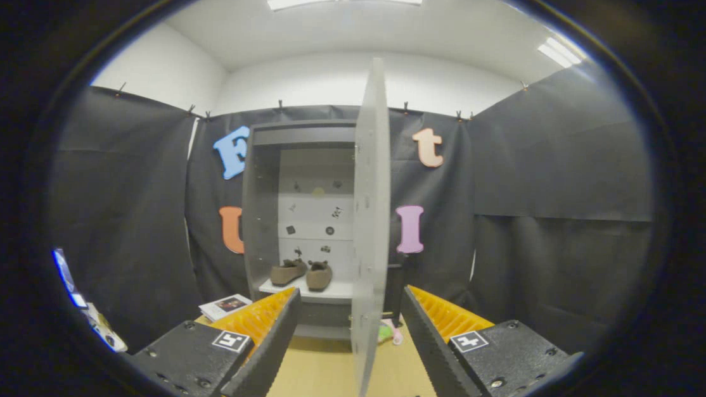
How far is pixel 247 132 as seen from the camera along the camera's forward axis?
113.5 centimetres

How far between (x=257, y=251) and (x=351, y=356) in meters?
0.587

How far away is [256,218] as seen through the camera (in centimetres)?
64.6

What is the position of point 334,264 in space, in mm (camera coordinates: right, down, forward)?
(-78, 328, 852)

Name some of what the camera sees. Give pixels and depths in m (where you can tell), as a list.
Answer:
- floor [317, 378]
- shoe cabinet [263, 201]: 0.723 m
- booklet [225, 306]: 0.689 m

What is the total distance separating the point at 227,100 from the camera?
124.7 cm

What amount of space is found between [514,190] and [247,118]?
5.419 ft

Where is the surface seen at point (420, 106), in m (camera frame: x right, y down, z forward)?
(0.463, -0.743, 1.253)

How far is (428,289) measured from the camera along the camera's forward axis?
44.92 inches

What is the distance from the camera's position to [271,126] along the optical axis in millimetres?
606

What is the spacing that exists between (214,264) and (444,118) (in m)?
1.838

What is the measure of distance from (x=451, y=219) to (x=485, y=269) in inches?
16.71

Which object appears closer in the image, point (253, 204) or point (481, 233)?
point (253, 204)

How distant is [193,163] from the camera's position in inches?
41.15

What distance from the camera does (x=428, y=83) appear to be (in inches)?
50.53

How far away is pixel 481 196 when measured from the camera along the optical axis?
1.104m

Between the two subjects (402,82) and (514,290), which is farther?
(402,82)

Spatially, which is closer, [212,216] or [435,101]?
[212,216]
